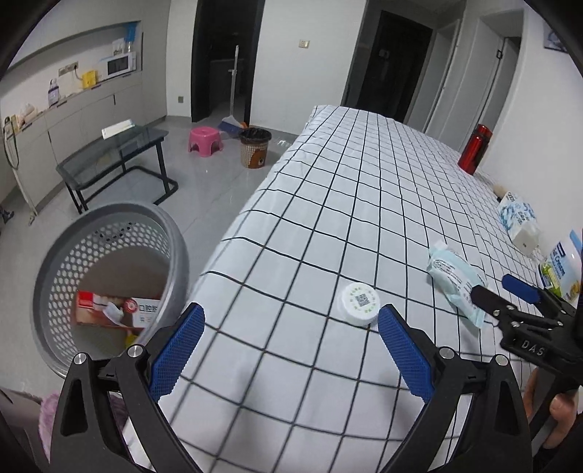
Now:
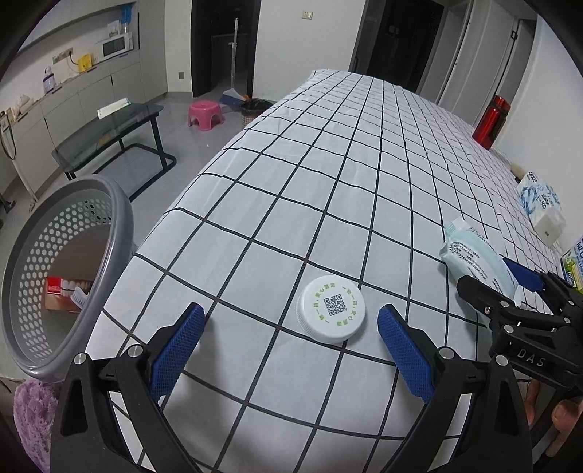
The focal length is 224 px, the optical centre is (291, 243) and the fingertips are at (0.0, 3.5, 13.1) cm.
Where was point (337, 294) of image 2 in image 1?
[363, 293]
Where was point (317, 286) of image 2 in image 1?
[350, 289]
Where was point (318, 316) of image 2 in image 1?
[353, 306]
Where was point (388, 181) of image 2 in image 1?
[388, 215]
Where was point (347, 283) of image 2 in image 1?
[368, 287]
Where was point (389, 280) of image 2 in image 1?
[392, 286]
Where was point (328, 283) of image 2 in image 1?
[356, 287]
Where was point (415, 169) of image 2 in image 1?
[407, 204]
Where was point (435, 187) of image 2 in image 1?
[423, 217]
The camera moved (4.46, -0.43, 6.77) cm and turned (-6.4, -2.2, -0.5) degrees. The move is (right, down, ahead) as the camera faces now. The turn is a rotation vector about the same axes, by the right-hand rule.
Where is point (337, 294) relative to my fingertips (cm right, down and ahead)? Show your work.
Match in image 1: (363, 293)
Lens distortion: too large to triangulate
Depth by eye ≈ 12.2 cm
Right of the camera ≈ 2.6 cm
Down from the camera ≈ 2.9 cm
Offset = (right, down, depth) - fingertips = (2.6, 2.9, 12.2) - (0.0, 3.5, 13.1) = (2.6, -0.6, -0.9) cm
Would the fingertips close on that exact spot? maybe
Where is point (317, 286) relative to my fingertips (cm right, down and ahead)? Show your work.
Match in image 1: (350, 289)
Lens distortion: small
With the camera's turn undone = (350, 289) rotated by (6.4, 2.2, 0.5) degrees = (358, 264)
Disparity in x = 358 - 317 = 41 px
Pixels from centre = 358 - 291 = 67 px
Depth = (focal length * move right - pixels from centre * move ahead) / disparity = (224 * 4.46 - 67 * 6.77) / 41 = (999.04 - 453.59) / 41 = 545.45 / 41 = 13.3 cm
Right of the camera = (x - centre x) * depth / focal length = (317 - 291) * 13.3 / 224 = 1.5 cm
Down from the camera = (y - centre y) * depth / focal length = (286 - 243) * 13.3 / 224 = 2.6 cm
Offset = (right, down, depth) - fingertips = (1.5, 2.6, 13.3) - (0.0, 3.5, 13.1) = (1.5, -0.9, 0.2) cm
Would the fingertips close on that exact spot? yes
